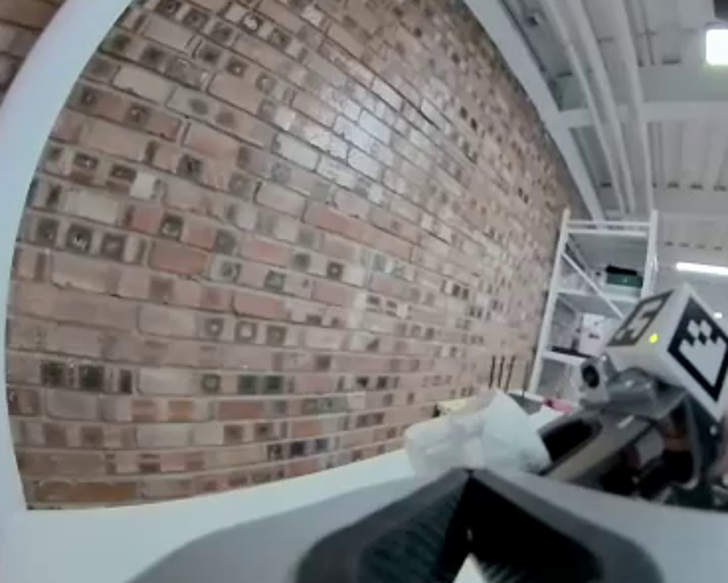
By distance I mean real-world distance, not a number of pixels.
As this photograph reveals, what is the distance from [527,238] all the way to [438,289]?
763mm

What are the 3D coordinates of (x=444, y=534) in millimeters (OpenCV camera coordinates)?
(21, 78, 75)

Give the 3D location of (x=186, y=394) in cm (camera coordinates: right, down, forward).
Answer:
(-38.8, 20.7, 60.8)

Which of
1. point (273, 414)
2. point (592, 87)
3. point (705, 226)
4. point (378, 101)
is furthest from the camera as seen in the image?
point (705, 226)

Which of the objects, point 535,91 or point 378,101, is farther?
point 535,91

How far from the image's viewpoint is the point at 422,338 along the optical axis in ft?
3.36

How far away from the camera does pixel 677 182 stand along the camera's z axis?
1730 millimetres

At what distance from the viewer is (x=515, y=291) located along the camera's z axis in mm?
1404

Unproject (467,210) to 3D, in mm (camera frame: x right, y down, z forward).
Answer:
(392, -326, 1106)

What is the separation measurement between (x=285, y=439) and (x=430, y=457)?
708mm

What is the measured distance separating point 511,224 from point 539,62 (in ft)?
4.50

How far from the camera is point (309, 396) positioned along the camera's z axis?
2.560 feet

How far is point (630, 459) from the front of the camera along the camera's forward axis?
107mm

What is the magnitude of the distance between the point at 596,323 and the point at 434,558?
2648mm

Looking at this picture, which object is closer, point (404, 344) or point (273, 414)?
point (273, 414)

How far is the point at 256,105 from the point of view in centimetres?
64.1

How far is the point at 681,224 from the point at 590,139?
1643 millimetres

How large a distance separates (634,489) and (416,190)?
3.119 ft

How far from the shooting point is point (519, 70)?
3.932ft

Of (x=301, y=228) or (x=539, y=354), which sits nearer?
(x=301, y=228)

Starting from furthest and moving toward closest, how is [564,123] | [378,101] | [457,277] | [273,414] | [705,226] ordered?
[705,226], [564,123], [457,277], [378,101], [273,414]

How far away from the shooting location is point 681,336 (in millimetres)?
107

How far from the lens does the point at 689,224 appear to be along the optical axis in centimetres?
196.5
